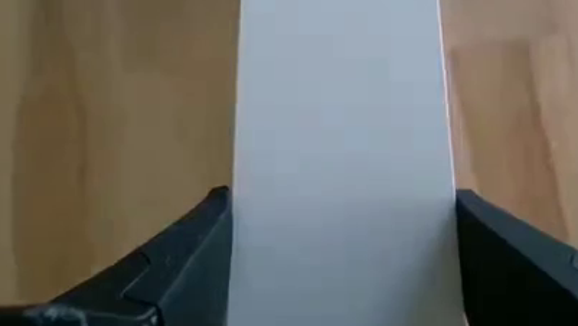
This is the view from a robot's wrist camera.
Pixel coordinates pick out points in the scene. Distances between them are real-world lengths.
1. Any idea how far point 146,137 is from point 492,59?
5.3 inches.
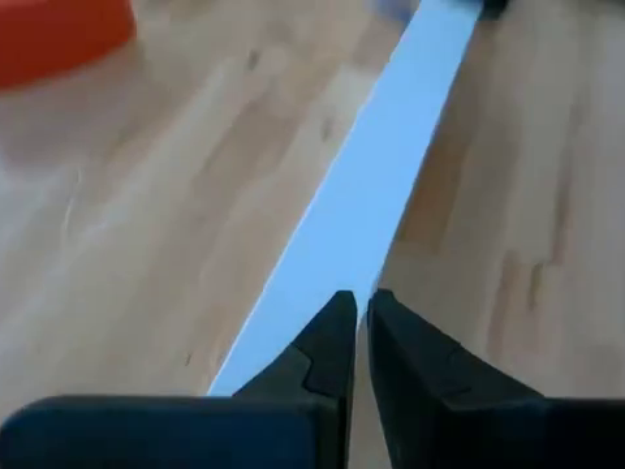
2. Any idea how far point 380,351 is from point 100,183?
10.7 inches.
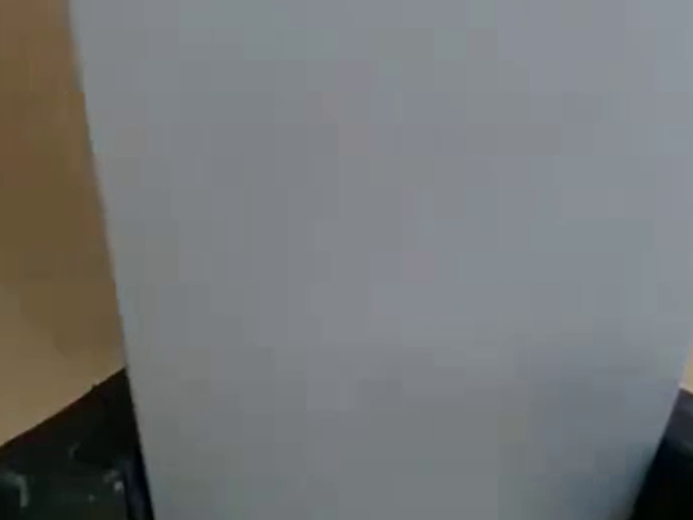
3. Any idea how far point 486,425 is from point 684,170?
1.2 inches.
